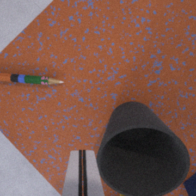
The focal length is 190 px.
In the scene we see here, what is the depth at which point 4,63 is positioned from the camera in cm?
23.6

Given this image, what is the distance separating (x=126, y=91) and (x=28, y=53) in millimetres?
129

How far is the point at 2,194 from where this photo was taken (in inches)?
12.47

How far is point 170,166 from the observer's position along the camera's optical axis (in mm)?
196

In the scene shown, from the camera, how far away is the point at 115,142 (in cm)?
24.0

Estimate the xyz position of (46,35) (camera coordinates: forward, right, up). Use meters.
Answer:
(0.221, -0.061, 0.073)

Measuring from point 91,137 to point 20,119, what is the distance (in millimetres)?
104

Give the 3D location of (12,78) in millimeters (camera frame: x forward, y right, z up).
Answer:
(231, -107, 25)

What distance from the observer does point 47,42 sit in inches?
8.82

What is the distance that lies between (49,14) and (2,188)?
0.943 ft

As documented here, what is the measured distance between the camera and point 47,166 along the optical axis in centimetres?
28.9

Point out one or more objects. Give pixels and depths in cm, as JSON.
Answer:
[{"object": "pencil", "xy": [13, 78], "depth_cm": 23.1}, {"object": "cup", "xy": [141, 153], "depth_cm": 23.4}]

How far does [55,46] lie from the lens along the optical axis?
22.5cm

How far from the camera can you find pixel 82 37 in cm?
22.0
